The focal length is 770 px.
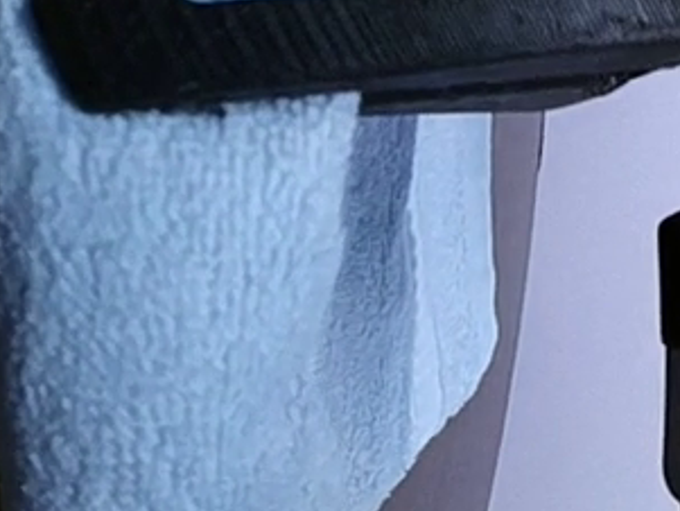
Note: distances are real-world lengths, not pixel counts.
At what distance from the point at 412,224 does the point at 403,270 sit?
1.7 cm

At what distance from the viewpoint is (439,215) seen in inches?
9.27

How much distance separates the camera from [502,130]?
17.38 inches

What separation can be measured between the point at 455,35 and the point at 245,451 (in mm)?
51

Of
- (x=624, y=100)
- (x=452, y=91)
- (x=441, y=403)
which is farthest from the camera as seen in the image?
(x=624, y=100)

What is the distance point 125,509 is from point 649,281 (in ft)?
2.041

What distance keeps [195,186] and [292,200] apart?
11 mm

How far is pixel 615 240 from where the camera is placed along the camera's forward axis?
63.9 centimetres

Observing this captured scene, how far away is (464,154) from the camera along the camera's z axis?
25.7cm

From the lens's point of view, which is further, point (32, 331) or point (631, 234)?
point (631, 234)

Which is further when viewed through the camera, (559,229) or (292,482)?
(559,229)

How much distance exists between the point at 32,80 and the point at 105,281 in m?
0.024

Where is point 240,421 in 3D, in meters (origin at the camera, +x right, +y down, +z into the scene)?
(-0.011, 0.018, 0.083)

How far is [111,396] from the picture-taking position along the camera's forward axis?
0.078 meters

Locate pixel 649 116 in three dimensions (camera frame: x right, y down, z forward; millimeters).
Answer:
(272, -115, 626)

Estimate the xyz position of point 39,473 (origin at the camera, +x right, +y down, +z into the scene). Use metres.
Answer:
(-0.033, 0.025, 0.080)

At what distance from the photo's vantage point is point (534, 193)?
0.629 m

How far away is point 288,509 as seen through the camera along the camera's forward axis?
0.091 metres

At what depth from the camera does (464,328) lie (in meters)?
0.264

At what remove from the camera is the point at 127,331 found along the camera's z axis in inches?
3.07

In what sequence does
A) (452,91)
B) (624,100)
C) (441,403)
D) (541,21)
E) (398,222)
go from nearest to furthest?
(541,21), (452,91), (398,222), (441,403), (624,100)

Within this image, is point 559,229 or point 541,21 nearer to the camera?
point 541,21

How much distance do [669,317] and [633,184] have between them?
0.551m
